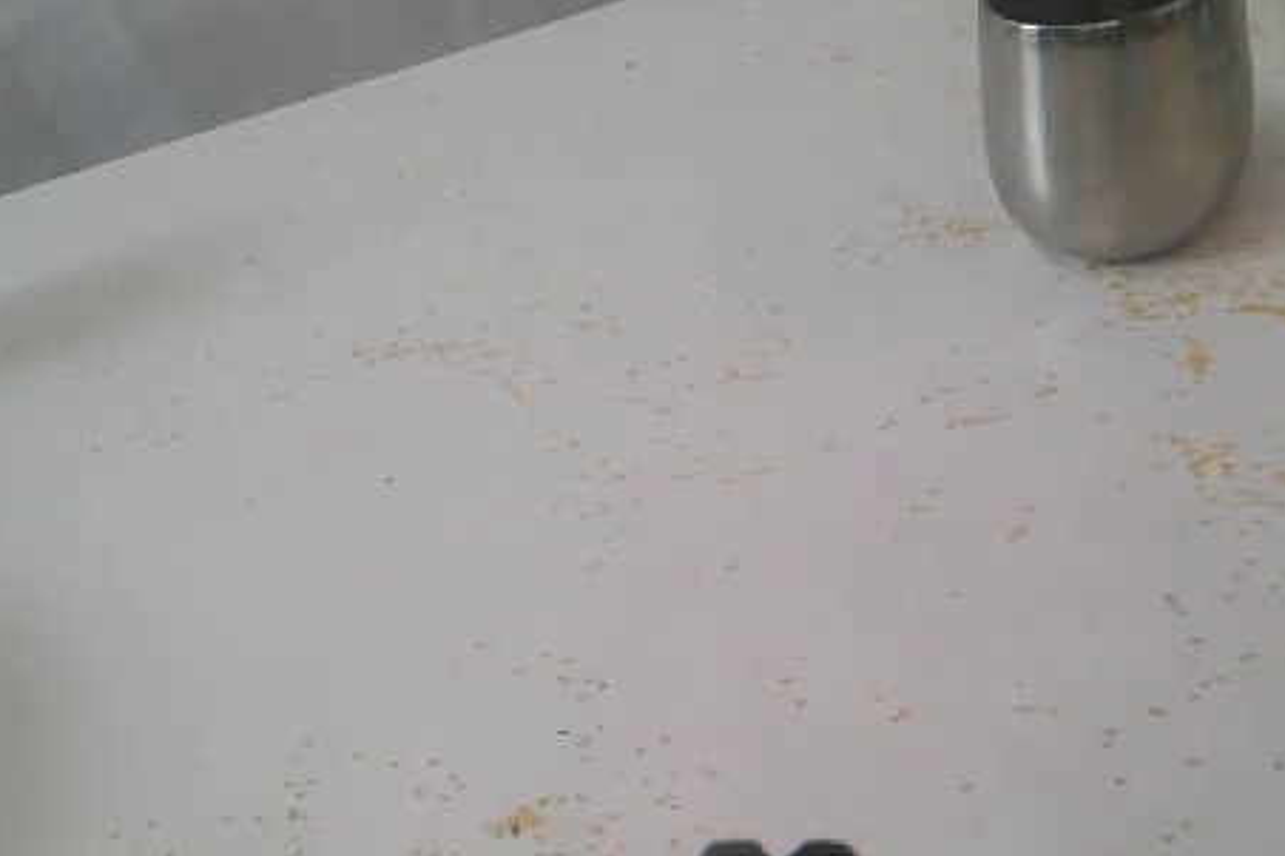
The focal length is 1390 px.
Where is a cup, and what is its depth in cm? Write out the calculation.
Position in the image: (1118, 78)
Opposite edges: (985, 106), (1252, 106)
Apparent span = 1252 - 985 = 267 px
Physical span ≈ 7.1 cm
Distance = focal length · physical span / apparent span = 1390 · 7.1 / 267 = 37.0 cm
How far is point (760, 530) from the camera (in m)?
0.362
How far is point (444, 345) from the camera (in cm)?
47.5
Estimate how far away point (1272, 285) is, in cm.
38.2
